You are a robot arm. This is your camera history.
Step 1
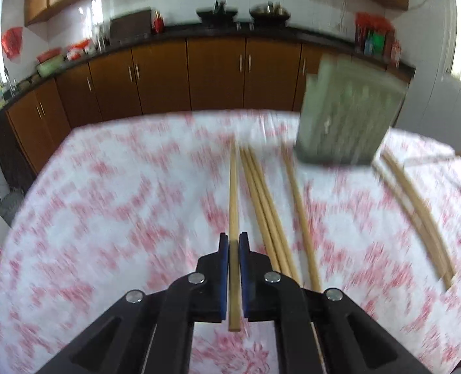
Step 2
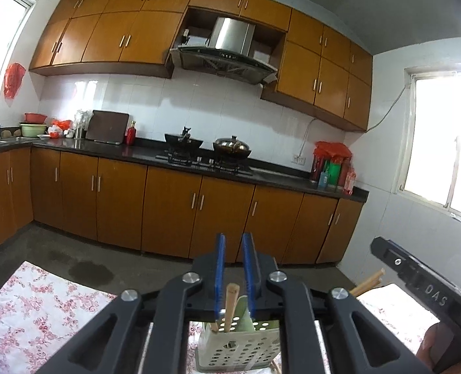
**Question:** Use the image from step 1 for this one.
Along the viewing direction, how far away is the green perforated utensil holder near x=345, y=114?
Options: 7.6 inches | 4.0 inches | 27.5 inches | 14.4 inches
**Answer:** 7.6 inches

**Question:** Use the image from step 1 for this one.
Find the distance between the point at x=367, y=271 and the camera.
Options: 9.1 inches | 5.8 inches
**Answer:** 5.8 inches

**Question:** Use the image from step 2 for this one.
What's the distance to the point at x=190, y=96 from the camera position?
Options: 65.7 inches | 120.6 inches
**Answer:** 65.7 inches

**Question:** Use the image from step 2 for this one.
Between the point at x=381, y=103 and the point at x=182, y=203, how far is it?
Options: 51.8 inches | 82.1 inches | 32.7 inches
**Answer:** 82.1 inches

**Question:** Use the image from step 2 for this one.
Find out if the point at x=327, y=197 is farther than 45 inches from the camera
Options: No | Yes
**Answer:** Yes

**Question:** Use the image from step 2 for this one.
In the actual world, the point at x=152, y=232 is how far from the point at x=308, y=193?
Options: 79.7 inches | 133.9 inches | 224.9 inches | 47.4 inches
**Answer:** 47.4 inches

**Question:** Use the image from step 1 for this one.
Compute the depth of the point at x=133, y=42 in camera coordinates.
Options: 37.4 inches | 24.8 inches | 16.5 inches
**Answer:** 37.4 inches

